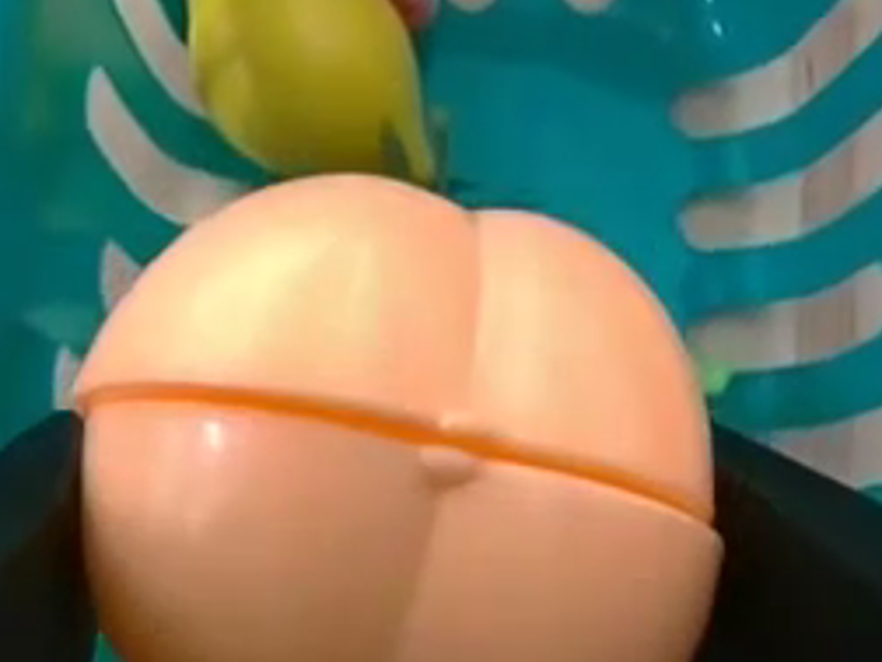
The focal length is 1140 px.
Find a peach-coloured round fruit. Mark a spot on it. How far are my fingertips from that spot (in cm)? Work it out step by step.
Where the fingertips would meet: pixel (381, 466), depth ≈ 11.0 cm
Peach-coloured round fruit: pixel (400, 541), depth ≈ 8.1 cm
Ahead = object depth - fingertip depth = 8.1 - 11.0 = -2.9 cm
Right of the fingertips ≈ -0.1 cm
Down from the fingertips ≈ 0.0 cm
Total distance = √(ahead² + right² + down²) = √((-2.9)² + (-0.1)² + 0.0²) = 2.9 cm
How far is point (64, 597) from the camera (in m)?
0.090
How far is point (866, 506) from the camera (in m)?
0.084
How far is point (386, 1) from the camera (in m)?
0.232
